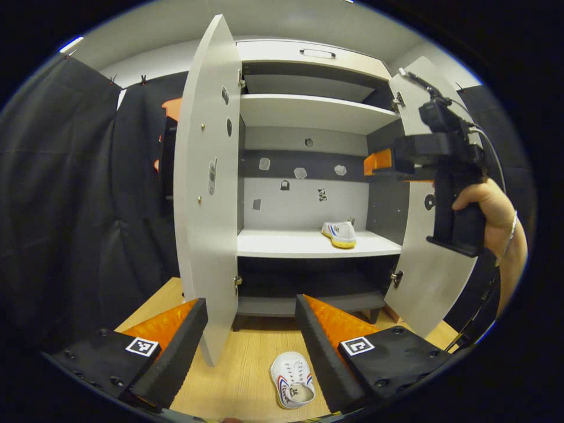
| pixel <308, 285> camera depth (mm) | 603 |
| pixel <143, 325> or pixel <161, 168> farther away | pixel <161, 168> |
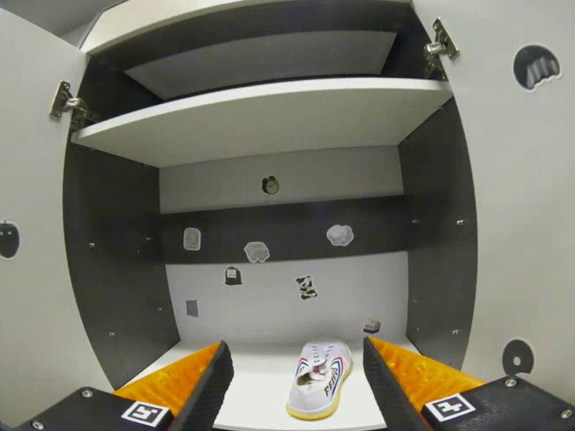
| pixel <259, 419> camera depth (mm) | 293 |
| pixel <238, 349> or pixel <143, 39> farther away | pixel <238, 349> |
